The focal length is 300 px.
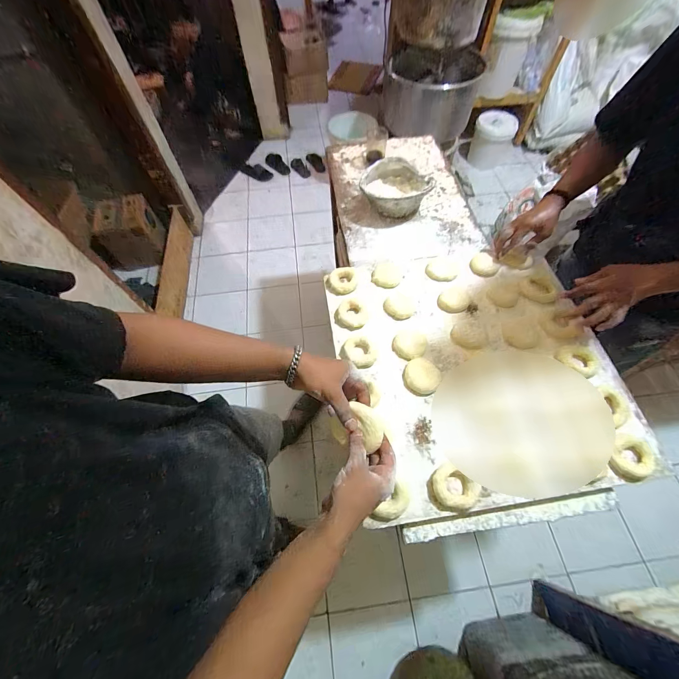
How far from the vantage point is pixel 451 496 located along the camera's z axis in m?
0.527

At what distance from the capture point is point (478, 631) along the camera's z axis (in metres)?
1.062

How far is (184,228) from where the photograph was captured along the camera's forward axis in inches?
76.87

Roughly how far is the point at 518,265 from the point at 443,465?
549 mm

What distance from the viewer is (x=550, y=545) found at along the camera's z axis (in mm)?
1261

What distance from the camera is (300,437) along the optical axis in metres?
1.423

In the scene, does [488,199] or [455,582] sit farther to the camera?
[488,199]

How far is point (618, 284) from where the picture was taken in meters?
0.605

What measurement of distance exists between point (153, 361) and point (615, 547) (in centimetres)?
187.7

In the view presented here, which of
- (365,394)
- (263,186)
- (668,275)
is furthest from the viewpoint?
(263,186)

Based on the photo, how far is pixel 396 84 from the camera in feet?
5.781

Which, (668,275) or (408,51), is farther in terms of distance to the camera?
(408,51)

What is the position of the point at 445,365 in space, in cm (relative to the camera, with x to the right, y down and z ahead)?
(23.1, 5.6, 65.9)

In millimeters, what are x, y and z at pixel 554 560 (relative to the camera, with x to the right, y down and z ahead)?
(859, 885, 1211)

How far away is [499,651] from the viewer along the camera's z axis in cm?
89.9

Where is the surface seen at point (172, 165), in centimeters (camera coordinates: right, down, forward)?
(-119.4, -124.3, 216.4)

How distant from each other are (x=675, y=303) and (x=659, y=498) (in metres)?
1.255

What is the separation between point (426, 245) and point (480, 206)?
1963 millimetres

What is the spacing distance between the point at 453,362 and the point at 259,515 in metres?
0.473

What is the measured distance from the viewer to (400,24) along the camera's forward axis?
1.724 m

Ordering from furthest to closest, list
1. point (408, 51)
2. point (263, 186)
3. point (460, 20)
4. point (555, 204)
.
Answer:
point (263, 186) > point (408, 51) > point (460, 20) > point (555, 204)

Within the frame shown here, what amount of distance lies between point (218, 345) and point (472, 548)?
1.495m
